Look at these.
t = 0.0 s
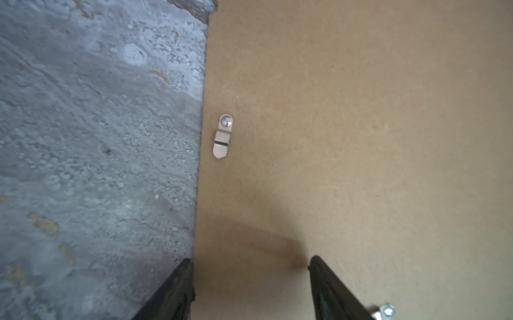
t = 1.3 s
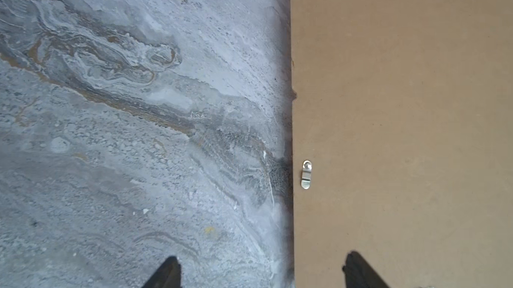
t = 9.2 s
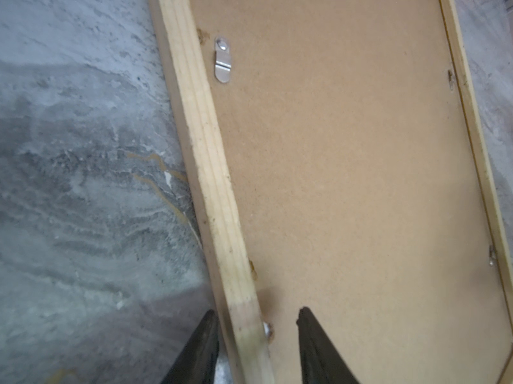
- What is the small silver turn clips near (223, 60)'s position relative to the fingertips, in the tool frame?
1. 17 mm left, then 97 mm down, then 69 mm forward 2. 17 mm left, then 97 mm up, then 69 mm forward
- 2. 17 mm left, then 97 mm up, then 69 mm forward
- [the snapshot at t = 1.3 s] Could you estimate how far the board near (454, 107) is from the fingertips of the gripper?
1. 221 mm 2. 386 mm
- 1. 221 mm
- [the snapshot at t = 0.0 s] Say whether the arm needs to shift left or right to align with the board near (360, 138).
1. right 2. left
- 1. right
